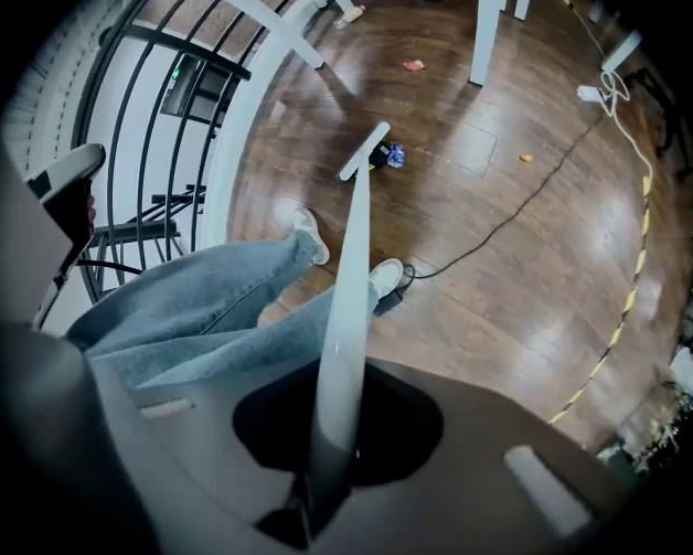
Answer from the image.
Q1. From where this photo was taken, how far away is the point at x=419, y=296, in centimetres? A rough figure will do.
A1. It's roughly 58 cm from the lens.

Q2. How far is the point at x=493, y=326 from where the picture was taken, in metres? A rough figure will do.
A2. It's 0.48 m away.

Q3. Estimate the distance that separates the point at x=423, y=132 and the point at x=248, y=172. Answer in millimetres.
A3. Just about 938 mm.

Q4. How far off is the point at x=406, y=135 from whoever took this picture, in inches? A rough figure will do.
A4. Roughly 18 in from the viewpoint.

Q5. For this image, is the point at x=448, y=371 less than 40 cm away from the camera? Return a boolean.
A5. false

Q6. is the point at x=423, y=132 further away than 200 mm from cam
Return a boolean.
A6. true

